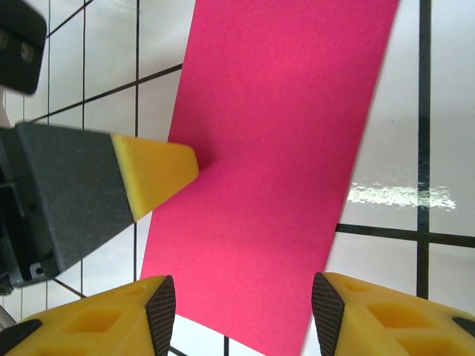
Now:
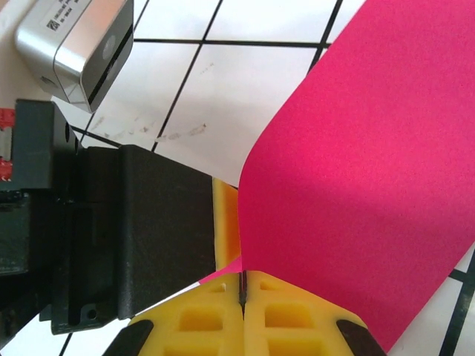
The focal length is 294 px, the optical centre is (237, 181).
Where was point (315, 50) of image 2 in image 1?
[134, 87]
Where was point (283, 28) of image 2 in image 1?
[117, 76]
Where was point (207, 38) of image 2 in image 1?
[84, 98]
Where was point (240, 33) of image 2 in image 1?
[99, 87]
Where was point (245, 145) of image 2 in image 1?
hidden
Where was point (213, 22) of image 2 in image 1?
[84, 84]
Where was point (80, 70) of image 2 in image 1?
out of view
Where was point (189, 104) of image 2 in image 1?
hidden
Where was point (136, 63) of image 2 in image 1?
hidden
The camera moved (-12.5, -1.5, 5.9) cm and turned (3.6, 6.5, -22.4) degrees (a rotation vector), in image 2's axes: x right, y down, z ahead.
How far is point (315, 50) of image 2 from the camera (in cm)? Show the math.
Match in image 1: (134, 87)
Lens distortion: small
Without the rotation = (134, 87) rotated by (-3.6, -6.5, 22.4) degrees = (140, 64)
Shift in x = 140 - 315 = -175 px
Pixels from centre = 140 - 237 = -97 px
Depth = (focal length · move right - pixels from centre · move ahead) / shift = (294 · (-12.5) - (-97) · 5.9) / (-175) = (-3675 - (-572.3)) / (-175) = -3102.7 / (-175) = 17.7 cm
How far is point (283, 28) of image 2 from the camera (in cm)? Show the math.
Match in image 1: (117, 76)
Lens distortion: small
Without the rotation = (117, 76) rotated by (-3.6, -6.5, 22.4) degrees = (128, 47)
Shift in x = 128 - 283 = -155 px
Pixels from centre = 128 - 237 = -109 px
Depth = (focal length · move right - pixels from centre · move ahead) / shift = (294 · (-12.5) - (-109) · 5.9) / (-155) = (-3675 - (-643.1)) / (-155) = -3031.9 / (-155) = 19.6 cm
